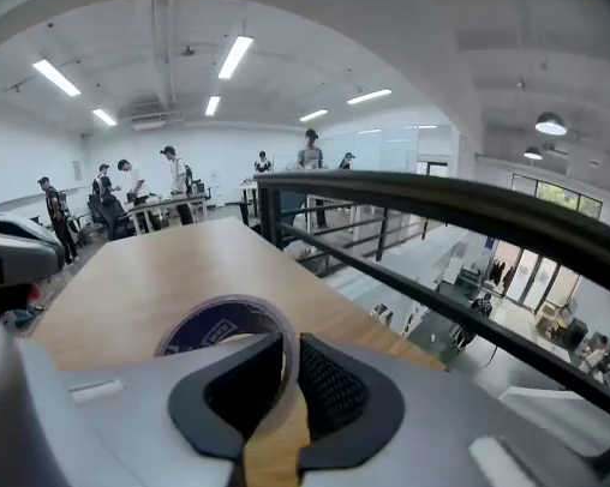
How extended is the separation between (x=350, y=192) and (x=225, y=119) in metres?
6.789

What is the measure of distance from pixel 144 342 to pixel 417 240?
3379mm

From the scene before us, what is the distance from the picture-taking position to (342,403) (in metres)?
0.064

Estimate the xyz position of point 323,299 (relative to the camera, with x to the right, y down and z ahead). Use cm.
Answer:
(4.6, 13.7, 43.1)

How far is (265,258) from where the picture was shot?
629mm

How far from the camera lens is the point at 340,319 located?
1.215 feet

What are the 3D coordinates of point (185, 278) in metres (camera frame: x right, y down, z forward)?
(-0.364, 0.107, 0.484)

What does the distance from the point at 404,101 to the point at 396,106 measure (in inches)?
10.56

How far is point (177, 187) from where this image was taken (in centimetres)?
306.0

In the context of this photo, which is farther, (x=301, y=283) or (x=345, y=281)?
(x=345, y=281)

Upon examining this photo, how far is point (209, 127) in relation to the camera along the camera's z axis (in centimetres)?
502.7

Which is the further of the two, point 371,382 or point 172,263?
point 172,263

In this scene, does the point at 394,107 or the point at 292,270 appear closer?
the point at 292,270

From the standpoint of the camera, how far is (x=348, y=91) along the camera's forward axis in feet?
15.570

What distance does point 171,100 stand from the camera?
11.734ft

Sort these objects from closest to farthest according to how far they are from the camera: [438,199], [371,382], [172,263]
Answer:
1. [371,382]
2. [438,199]
3. [172,263]

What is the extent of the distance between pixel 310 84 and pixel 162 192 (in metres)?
5.711

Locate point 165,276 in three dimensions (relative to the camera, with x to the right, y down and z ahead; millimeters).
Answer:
(-449, 104, 486)

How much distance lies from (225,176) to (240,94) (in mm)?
2759

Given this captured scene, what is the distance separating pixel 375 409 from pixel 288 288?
427mm

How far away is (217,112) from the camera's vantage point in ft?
16.144

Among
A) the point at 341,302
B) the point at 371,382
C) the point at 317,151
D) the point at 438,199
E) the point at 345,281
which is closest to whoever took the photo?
the point at 371,382

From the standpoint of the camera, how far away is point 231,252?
2.190ft
